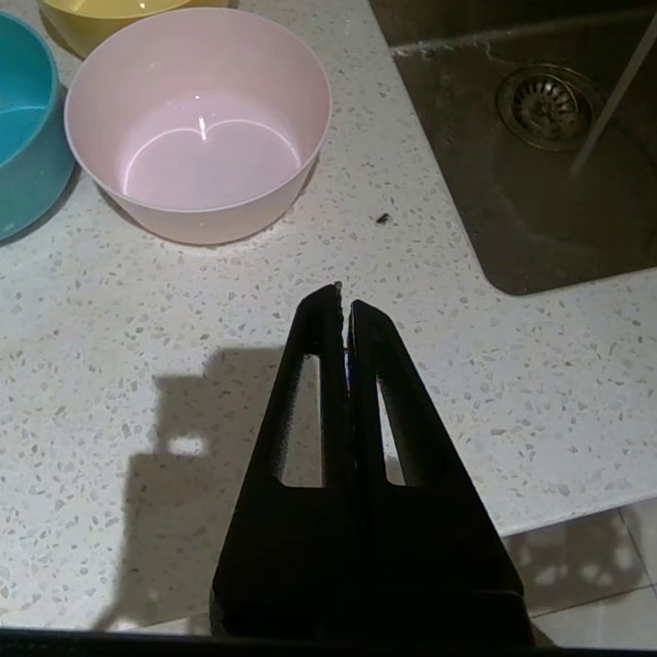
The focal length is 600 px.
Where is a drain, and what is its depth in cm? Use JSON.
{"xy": [548, 97], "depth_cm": 58.3}
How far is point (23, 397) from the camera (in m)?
0.253
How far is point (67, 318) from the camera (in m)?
0.267
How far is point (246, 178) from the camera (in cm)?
29.8
